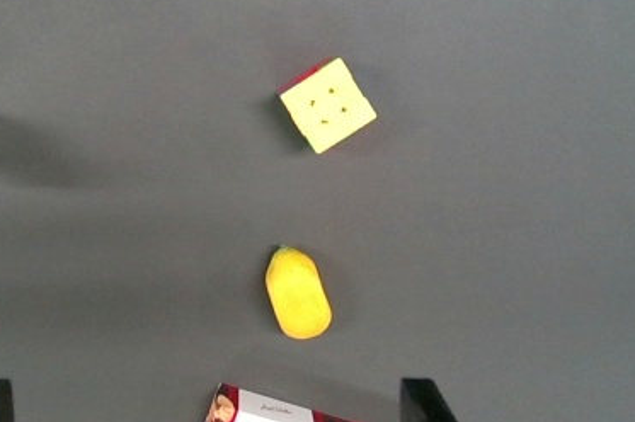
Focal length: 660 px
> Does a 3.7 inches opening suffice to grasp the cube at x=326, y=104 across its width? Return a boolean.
true
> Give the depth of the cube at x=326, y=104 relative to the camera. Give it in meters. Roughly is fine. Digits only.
0.52
